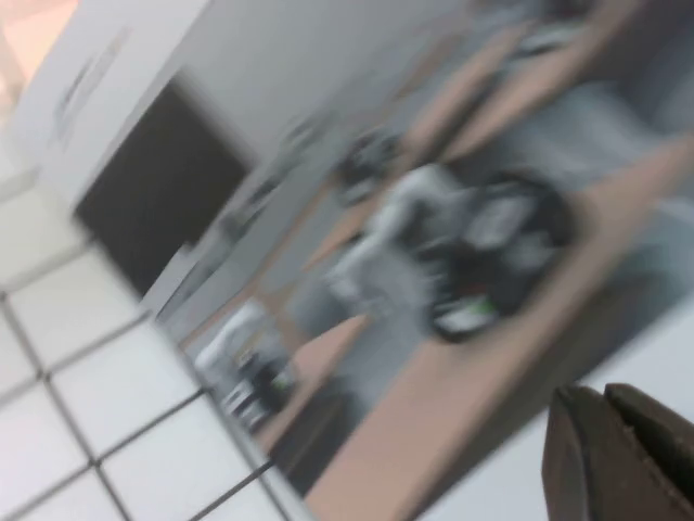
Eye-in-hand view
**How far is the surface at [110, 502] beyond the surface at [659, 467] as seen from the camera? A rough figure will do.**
Depth difference is 178 mm.

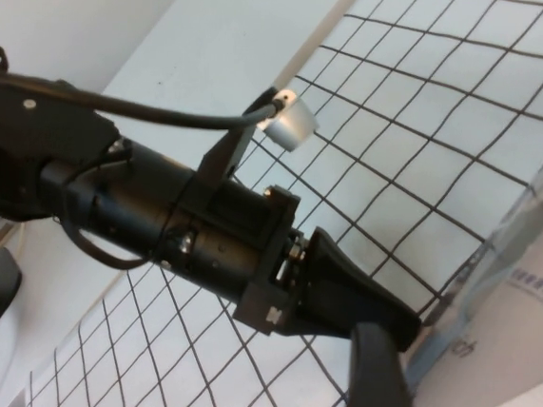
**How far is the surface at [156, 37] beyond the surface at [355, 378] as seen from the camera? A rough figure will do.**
Depth difference is 987 mm.

